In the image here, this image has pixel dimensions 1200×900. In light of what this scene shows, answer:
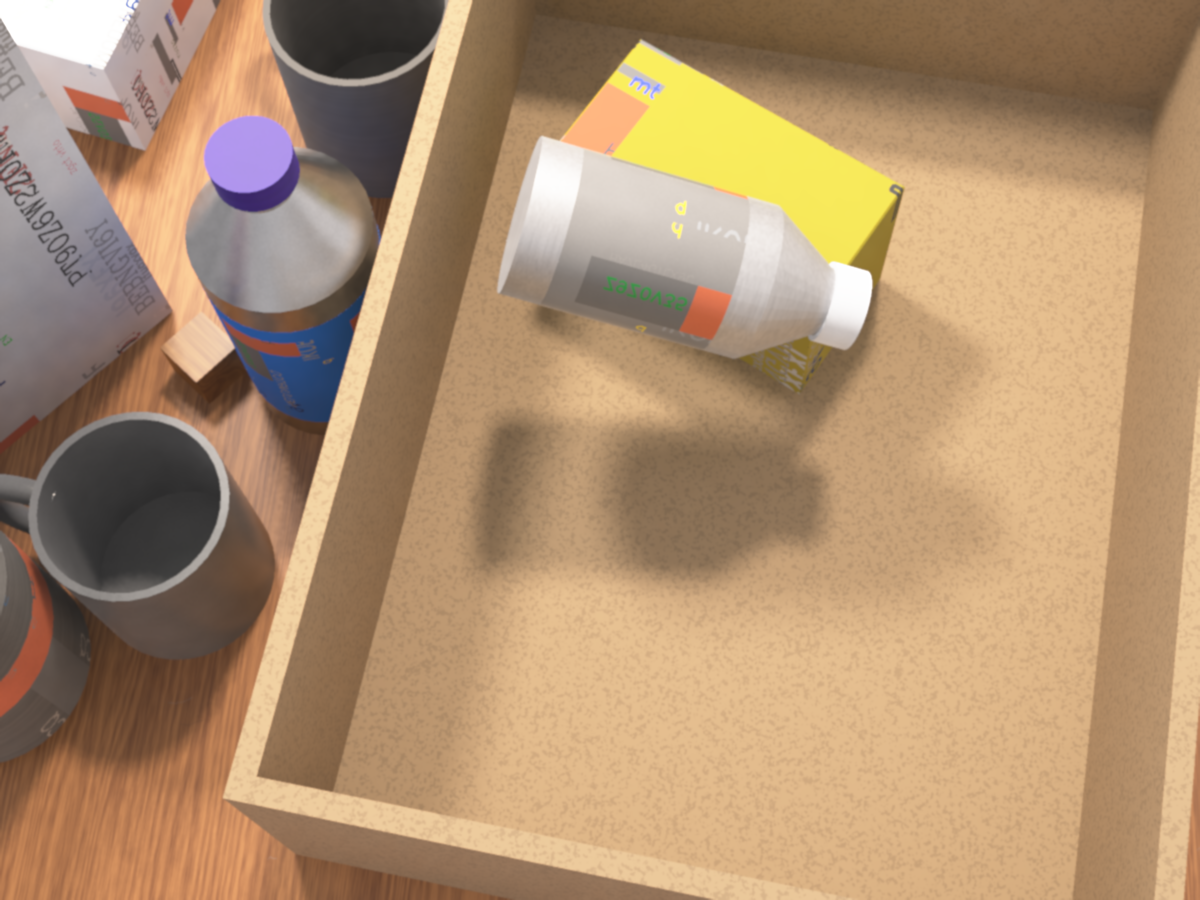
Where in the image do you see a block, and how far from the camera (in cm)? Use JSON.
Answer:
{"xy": [204, 357], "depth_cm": 71.0}

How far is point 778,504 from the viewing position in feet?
2.298

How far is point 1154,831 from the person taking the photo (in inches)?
21.26

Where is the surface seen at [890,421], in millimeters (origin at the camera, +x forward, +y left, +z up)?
(712, -121, 12)

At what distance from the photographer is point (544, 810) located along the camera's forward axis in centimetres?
65.7

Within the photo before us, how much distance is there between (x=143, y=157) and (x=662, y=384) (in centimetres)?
26.0

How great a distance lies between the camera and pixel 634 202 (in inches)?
23.28

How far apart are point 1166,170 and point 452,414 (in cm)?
31.4

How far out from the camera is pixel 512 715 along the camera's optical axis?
67.1 centimetres

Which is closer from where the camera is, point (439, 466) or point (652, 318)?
point (652, 318)

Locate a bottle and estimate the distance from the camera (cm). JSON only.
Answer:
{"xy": [672, 258], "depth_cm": 59.2}

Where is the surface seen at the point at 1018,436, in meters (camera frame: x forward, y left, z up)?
(0.708, -0.173, 0.006)

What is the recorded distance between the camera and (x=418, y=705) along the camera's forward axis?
0.674m

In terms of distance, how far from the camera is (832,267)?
62.7 cm

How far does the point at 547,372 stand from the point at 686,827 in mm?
199

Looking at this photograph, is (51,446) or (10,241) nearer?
(10,241)

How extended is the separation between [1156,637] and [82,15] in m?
0.498

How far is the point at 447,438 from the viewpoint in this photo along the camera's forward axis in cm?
71.5

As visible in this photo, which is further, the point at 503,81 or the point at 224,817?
the point at 503,81
